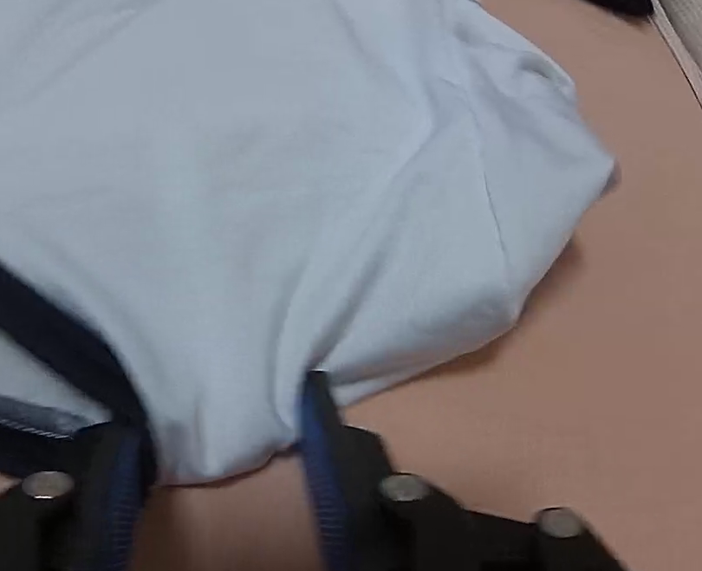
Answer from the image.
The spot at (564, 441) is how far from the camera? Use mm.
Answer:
About 143 mm from the camera.
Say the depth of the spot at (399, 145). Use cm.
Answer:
It's about 14.9 cm away.
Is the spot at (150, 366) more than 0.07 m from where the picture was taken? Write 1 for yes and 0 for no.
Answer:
1
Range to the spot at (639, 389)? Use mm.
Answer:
I'd estimate 160 mm.
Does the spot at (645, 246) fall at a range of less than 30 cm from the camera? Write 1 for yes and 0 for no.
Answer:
1
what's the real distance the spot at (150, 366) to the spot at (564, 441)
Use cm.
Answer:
About 11.7 cm apart.
